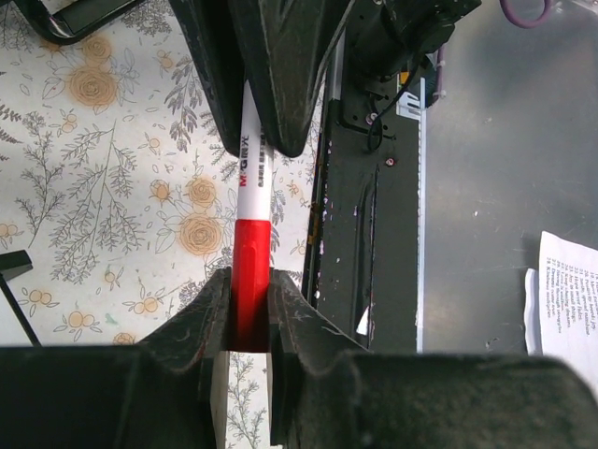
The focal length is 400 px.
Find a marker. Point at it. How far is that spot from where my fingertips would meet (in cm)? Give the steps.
Where the fingertips would meet: at (253, 279), depth ≈ 14.9 cm
Marker: at (256, 154), depth ≈ 11.8 cm
Ahead = object depth - fingertip depth = 11.8 - 14.9 = -3.1 cm
Right of the fingertips ≈ 0.1 cm
Down from the fingertips ≈ -4.0 cm
Distance = sqrt(ahead^2 + right^2 + down^2) = sqrt((-3.1)^2 + 0.1^2 + (-4.0)^2) = 5.1 cm
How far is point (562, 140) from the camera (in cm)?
58.0
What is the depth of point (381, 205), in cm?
44.9
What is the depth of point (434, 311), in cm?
44.1
